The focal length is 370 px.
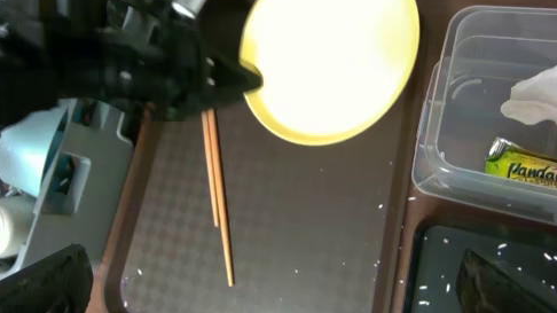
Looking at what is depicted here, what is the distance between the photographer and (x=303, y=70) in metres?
0.379

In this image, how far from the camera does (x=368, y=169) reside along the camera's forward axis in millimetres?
371

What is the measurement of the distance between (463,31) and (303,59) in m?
0.150

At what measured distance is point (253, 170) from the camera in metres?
0.405

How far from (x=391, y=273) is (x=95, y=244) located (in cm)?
32.2

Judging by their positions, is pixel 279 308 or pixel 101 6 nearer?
pixel 101 6

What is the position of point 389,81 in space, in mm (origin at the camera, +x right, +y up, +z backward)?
(97, 66, -328)

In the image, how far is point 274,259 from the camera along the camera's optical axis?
1.239 ft

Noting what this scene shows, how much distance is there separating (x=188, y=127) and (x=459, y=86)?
29.4cm

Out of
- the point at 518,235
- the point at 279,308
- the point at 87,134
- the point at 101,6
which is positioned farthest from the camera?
the point at 87,134

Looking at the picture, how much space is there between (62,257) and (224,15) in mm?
425

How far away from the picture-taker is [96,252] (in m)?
0.426

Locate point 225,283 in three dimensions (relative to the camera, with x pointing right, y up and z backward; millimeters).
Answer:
(-55, -131, -386)

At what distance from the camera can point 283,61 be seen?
0.390 m

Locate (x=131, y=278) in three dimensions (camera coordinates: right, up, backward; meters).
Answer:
(-0.166, -0.136, -0.417)

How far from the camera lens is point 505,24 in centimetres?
28.2

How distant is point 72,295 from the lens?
9.2 centimetres

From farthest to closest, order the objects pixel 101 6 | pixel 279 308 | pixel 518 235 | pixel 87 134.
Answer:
pixel 87 134, pixel 279 308, pixel 518 235, pixel 101 6

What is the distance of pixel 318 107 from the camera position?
0.366 meters

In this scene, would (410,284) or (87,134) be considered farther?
(87,134)

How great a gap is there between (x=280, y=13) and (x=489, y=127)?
232 mm

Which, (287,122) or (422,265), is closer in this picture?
(422,265)

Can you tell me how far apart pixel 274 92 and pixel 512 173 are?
0.758 feet
